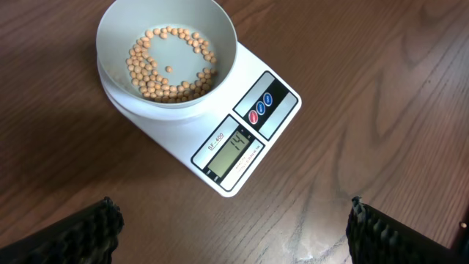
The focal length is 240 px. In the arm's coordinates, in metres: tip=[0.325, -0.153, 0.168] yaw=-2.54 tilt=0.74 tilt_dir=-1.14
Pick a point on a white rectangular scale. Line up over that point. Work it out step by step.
White rectangular scale: pixel (220, 142)
Going straight down, the gripper lands at: (210, 204)
Error right in the image ≈ 0.007 m
Error up in the image ≈ 0.065 m
Image right, in the arm's axes = (cos(yaw), sin(yaw)) = (cos(-2.54), sin(-2.54)) = (-0.824, -0.566)
Image up, in the arm's axes = (-sin(yaw), cos(yaw)) = (0.566, -0.824)
Move = error right × image right + error up × image up = 0.007 × (-0.824, -0.566) + 0.065 × (0.566, -0.824) = (0.031, -0.058) m
Goal = tip + move = (0.325, -0.153) + (0.031, -0.058) = (0.356, -0.211) m
Length of the move = √(0.031² + (-0.058)²) = 0.066 m
Already lined up (within 0.02 m)? 0.066 ≥ 0.02, so no
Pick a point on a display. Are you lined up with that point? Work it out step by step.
Display: pixel (218, 166)
Going straight down, the gripper lands at: (210, 204)
Error right in the image ≈ 0.006 m
Error up in the image ≈ 0.040 m
Image right, in the arm's axes = (cos(yaw), sin(yaw)) = (cos(-2.54), sin(-2.54)) = (-0.824, -0.566)
Image up, in the arm's axes = (-sin(yaw), cos(yaw)) = (0.566, -0.824)
Move = error right × image right + error up × image up = 0.006 × (-0.824, -0.566) + 0.040 × (0.566, -0.824) = (0.018, -0.036) m
Goal = tip + move = (0.325, -0.153) + (0.018, -0.036) = (0.343, -0.189) m
Length of the move = √(0.018² + (-0.036)²) = 0.040 m
Lined up (within 0.02 m)? 0.040 ≥ 0.02, so no
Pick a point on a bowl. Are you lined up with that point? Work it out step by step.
Bowl: pixel (133, 17)
Going straight down, the gripper lands at: (210, 204)
Error right in the image ≈ -0.086 m
Error up in the image ≈ 0.175 m
Image right, in the arm's axes = (cos(yaw), sin(yaw)) = (cos(-2.54), sin(-2.54)) = (-0.824, -0.566)
Image up, in the arm's axes = (-sin(yaw), cos(yaw)) = (0.566, -0.824)
Move = error right × image right + error up × image up = -0.086 × (-0.824, -0.566) + 0.175 × (0.566, -0.824) = (0.170, -0.096) m
Goal = tip + move = (0.325, -0.153) + (0.170, -0.096) = (0.495, -0.249) m
Length of the move = √(0.170² + (-0.096)²) = 0.195 m
Lined up (within 0.02 m)? 0.195 ≥ 0.02, so no
